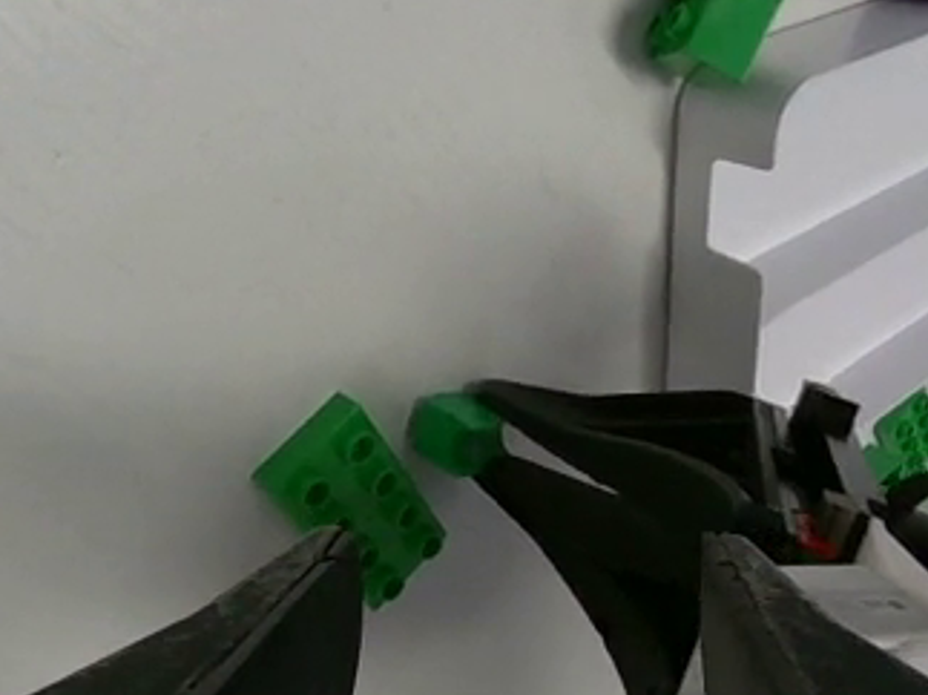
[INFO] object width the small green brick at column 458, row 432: 2.6 cm
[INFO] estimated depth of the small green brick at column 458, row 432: 31.0 cm
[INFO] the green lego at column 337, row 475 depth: 29.3 cm
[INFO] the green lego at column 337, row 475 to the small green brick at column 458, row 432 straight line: 3.6 cm
